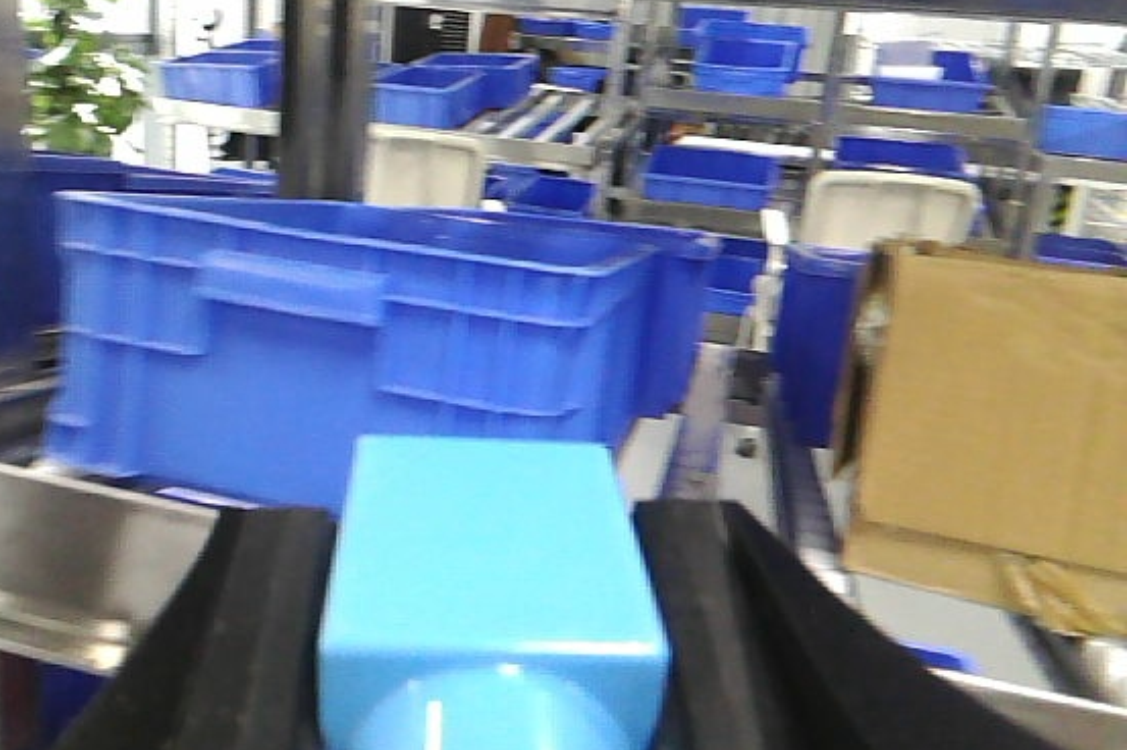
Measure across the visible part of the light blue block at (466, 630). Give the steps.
Real size ≈ 2.9 cm
Edges: (323, 630), (661, 630)
Apparent size = 661 − 323 = 338 px
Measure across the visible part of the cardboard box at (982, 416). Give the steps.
Real size ≈ 18.0 cm
Edges: (982, 255), (982, 600)
Apparent size = 600 − 255 = 345 px
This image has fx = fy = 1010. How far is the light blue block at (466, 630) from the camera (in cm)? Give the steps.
Distance from the camera = focal length × real size ÷ apparent size = 1010 × 2.9 ÷ 338 = 8.7 cm
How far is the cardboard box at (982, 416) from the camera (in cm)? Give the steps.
Distance from the camera = focal length × real size ÷ apparent size = 1010 × 18.0 ÷ 345 = 52.7 cm
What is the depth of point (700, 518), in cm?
10.8
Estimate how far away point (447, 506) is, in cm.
10.4
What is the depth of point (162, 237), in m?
0.555
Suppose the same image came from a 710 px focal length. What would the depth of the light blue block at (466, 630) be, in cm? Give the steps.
Distance from the camera = focal length × real size ÷ apparent size = 710 × 2.9 ÷ 338 = 6.1 cm
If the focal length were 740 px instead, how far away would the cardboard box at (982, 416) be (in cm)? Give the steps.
Distance from the camera = focal length × real size ÷ apparent size = 740 × 18.0 ÷ 345 = 38.6 cm
